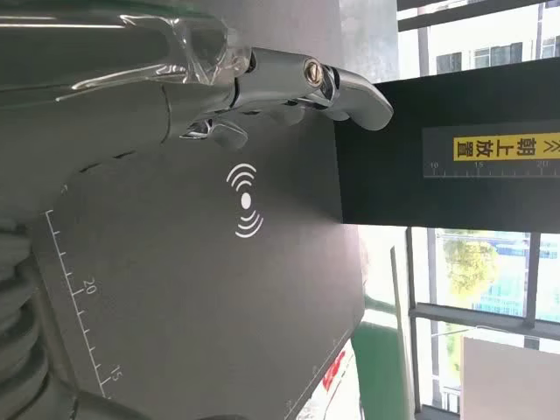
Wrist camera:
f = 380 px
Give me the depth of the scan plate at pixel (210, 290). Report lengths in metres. approximately 0.251 metres
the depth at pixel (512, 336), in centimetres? approximately 291.7 centimetres
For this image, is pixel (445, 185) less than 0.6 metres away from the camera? yes
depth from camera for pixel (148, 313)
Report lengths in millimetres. approximately 211 millimetres
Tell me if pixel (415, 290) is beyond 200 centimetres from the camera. yes
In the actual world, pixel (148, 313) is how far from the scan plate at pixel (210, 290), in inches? approximately 1.9 inches
